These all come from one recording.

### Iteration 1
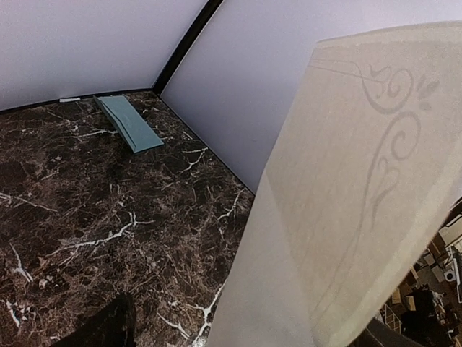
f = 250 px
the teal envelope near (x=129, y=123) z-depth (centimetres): 63.1
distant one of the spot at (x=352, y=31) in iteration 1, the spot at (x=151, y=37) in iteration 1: spot at (x=151, y=37) in iteration 1

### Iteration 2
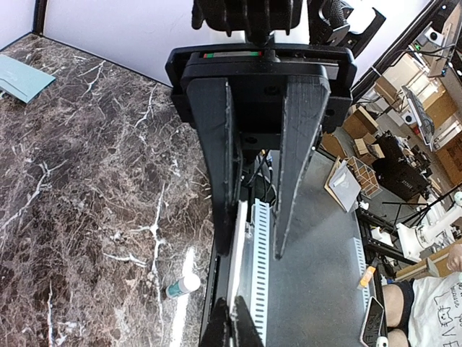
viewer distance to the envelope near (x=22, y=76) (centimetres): 42.2
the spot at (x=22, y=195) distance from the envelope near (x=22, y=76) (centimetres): 32.8
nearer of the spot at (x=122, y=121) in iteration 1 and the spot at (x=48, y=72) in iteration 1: spot at (x=48, y=72) in iteration 1
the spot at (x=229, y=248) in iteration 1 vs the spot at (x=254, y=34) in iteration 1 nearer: spot at (x=229, y=248) in iteration 1

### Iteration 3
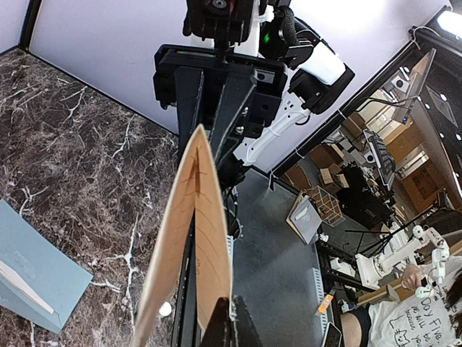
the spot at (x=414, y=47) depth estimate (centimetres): 52.3
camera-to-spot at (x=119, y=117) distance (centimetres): 62.6
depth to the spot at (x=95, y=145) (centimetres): 52.4
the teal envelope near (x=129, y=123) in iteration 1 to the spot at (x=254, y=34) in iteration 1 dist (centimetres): 45.6

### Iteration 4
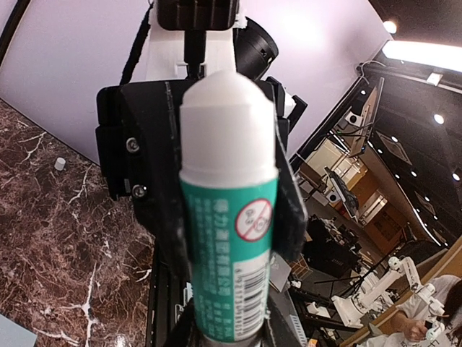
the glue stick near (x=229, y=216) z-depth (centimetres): 5.1
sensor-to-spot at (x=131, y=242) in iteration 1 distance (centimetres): 42.3
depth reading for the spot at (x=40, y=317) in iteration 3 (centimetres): 25.4
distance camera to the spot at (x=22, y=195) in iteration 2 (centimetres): 31.3
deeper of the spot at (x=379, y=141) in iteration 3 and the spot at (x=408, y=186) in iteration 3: spot at (x=408, y=186) in iteration 3
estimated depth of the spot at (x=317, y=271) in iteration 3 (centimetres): 75.0
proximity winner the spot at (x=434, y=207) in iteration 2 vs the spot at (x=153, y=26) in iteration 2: spot at (x=153, y=26) in iteration 2
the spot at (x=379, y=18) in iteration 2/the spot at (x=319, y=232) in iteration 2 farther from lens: spot at (x=319, y=232) in iteration 2
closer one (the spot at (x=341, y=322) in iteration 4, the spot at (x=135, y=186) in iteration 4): spot at (x=135, y=186) in iteration 4
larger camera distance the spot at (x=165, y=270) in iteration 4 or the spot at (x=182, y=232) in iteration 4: spot at (x=165, y=270) in iteration 4
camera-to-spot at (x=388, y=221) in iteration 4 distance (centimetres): 461.8
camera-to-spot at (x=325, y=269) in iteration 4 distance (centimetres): 339.1
